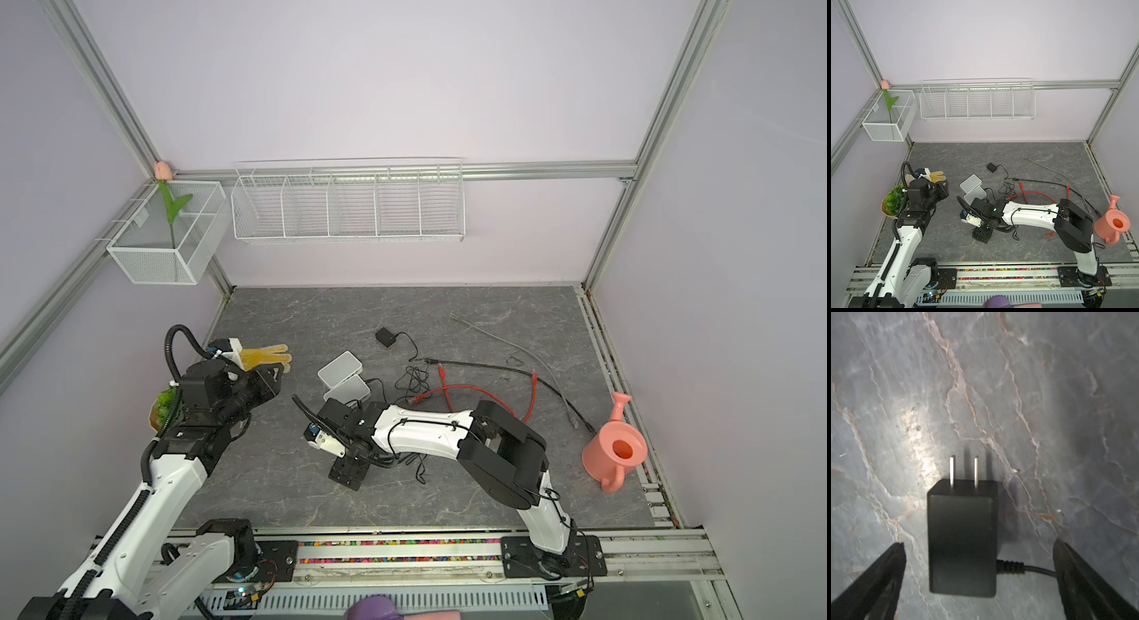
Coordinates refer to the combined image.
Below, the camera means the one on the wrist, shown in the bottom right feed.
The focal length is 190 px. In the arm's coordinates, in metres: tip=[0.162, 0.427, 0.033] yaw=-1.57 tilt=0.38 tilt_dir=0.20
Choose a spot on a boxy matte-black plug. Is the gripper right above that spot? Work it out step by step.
Boxy matte-black plug: pixel (962, 537)
Where the gripper would land: (976, 553)
Offset right in the picture ≈ -0.007 m
Offset up in the picture ≈ 0.008 m
Picture right, in the arm's axes = (cos(yaw), sin(yaw)) = (cos(-1.57), sin(-1.57)) = (0.001, -1.000)
Picture up, in the arm's axes = (-sin(yaw), cos(yaw)) = (1.000, 0.001)
Move = offset right × picture right + offset up × picture up = -0.007 × (0.001, -1.000) + 0.008 × (1.000, 0.001) = (0.008, 0.007) m
Goal = tip + move = (0.162, 0.427) + (0.008, 0.007) = (0.170, 0.434) m
Length of the move = √(0.008² + 0.007²) = 0.011 m
Lined up (within 0.02 m)? 0.011 < 0.02, so yes
